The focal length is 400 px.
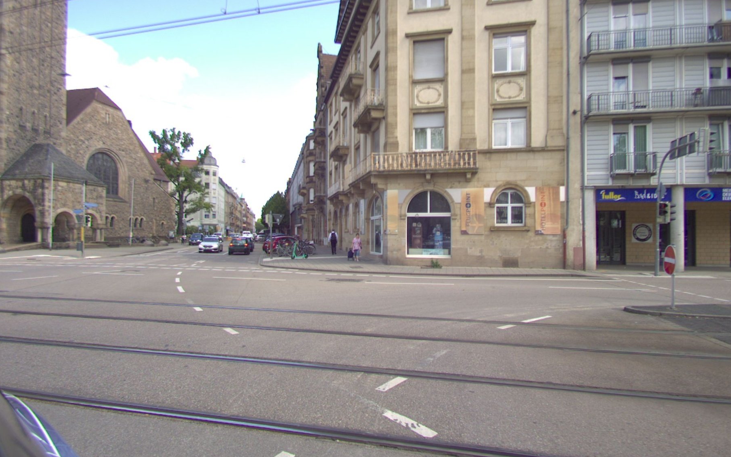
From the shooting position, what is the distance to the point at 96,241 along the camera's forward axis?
4386cm

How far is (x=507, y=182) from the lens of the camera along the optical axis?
19549 millimetres

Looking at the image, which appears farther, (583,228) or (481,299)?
(583,228)

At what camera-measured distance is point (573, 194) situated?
19.0 meters

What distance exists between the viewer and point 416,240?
20707mm

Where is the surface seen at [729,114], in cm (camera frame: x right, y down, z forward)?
(1601, -485, 1786)

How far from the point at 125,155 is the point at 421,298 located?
5896cm

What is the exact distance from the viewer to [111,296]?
11271mm

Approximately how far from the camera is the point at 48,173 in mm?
39115

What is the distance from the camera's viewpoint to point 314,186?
54.0 meters

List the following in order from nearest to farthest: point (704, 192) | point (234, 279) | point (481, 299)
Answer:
point (481, 299)
point (234, 279)
point (704, 192)

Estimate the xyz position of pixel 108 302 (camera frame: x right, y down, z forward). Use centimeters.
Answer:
(-628, 176, 984)

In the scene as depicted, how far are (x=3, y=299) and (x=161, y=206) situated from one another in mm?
60310

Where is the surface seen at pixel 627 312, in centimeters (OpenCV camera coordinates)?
(578, 180, 897)

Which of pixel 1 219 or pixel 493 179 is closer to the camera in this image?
pixel 493 179

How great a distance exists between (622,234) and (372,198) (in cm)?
1576

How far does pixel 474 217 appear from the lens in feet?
65.0

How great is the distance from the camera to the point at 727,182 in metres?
18.2

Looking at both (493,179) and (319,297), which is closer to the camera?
(319,297)

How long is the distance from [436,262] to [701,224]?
14.5 m

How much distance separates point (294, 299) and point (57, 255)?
36.4 meters

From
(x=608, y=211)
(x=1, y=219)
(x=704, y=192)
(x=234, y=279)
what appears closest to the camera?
(x=234, y=279)

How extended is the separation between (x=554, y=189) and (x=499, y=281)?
17.5 feet
